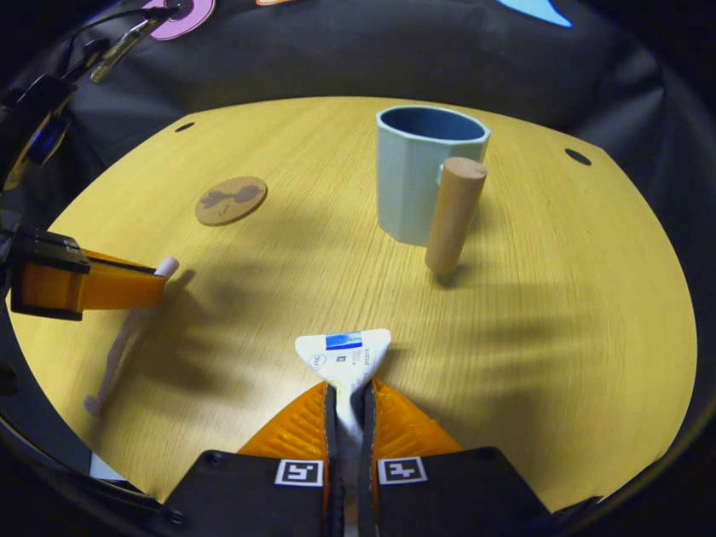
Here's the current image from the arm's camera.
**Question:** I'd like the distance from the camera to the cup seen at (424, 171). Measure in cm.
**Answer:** 15.9

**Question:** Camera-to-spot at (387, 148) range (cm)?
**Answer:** 16.4

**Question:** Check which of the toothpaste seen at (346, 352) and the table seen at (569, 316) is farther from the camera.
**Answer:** table

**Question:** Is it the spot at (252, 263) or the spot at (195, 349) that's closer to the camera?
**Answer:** spot at (195, 349)

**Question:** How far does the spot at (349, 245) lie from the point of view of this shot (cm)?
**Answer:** 21.6

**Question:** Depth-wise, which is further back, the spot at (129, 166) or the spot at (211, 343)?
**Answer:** spot at (129, 166)

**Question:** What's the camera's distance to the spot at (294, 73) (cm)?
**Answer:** 44.5

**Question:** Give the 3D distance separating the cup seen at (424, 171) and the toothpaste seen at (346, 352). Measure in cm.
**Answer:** 13.0

